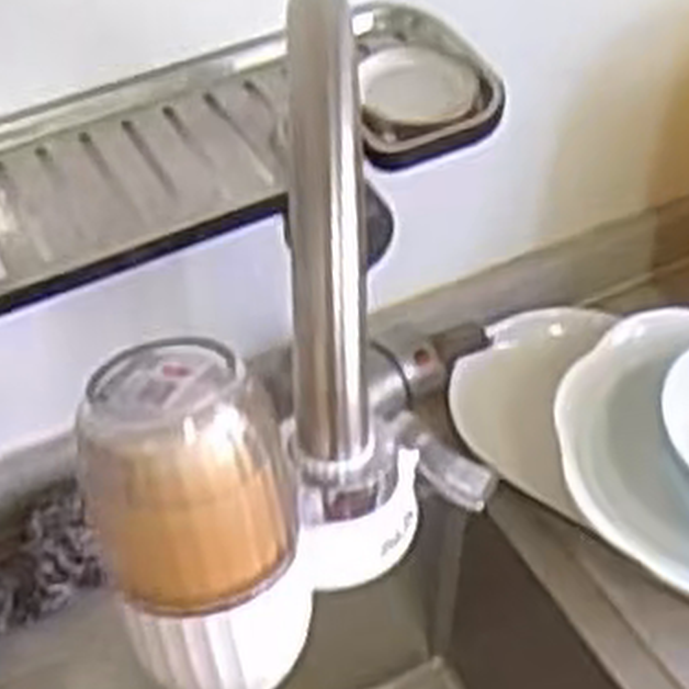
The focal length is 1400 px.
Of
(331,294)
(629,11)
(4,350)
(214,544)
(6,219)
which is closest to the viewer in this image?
(214,544)

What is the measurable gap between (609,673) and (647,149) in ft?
1.040

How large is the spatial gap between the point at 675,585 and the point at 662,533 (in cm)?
2.7

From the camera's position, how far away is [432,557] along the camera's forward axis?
2.754 feet

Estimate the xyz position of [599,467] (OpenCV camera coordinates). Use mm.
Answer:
(136, 66, 746)

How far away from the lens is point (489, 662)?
2.719ft

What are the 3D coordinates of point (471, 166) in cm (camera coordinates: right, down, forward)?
(7.4, -10.4, 81.6)

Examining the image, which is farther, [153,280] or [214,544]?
[153,280]

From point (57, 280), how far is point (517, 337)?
32.1 cm

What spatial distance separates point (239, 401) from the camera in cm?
39.8

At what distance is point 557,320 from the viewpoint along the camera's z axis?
79.8 centimetres

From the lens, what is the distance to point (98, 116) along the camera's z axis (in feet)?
2.059

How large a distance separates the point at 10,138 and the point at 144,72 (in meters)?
0.069

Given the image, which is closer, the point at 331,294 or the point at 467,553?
the point at 331,294

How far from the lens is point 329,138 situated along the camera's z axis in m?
0.438

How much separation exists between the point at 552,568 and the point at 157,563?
0.396m

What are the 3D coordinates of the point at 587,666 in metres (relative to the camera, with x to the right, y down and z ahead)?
(0.124, 0.165, 0.719)

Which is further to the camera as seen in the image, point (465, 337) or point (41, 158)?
point (465, 337)

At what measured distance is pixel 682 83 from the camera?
820 millimetres

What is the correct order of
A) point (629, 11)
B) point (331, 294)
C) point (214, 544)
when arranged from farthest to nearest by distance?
point (629, 11) > point (331, 294) > point (214, 544)

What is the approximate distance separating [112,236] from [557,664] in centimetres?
34.9

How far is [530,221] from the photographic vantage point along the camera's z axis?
83.7 cm

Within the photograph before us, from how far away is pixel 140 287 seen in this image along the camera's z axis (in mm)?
712
